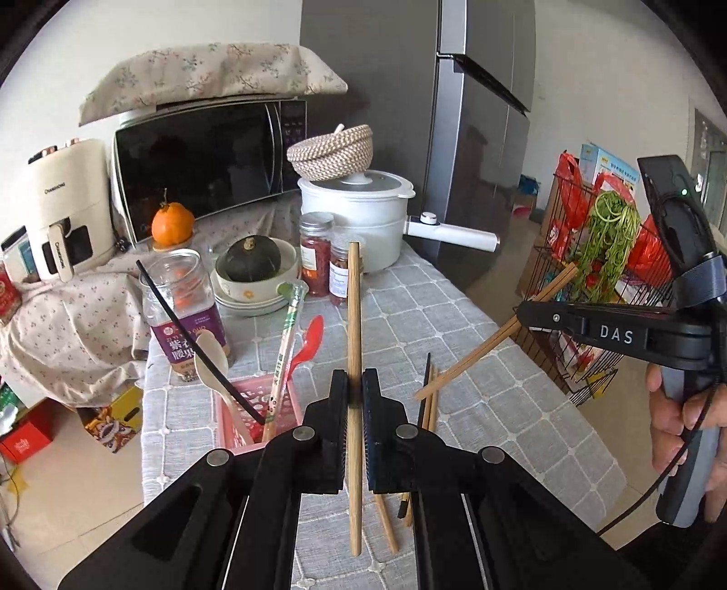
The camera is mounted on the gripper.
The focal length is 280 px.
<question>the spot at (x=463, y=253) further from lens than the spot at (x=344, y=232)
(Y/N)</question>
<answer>Y</answer>
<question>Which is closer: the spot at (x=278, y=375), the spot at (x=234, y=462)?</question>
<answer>the spot at (x=234, y=462)</answer>
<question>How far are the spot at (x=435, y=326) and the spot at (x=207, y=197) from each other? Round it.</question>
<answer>0.54 m</answer>
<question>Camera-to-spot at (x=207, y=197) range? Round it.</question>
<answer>0.52 m</answer>
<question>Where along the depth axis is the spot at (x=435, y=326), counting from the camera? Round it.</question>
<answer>0.47 m</answer>
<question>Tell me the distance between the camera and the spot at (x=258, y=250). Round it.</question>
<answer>0.44 m</answer>
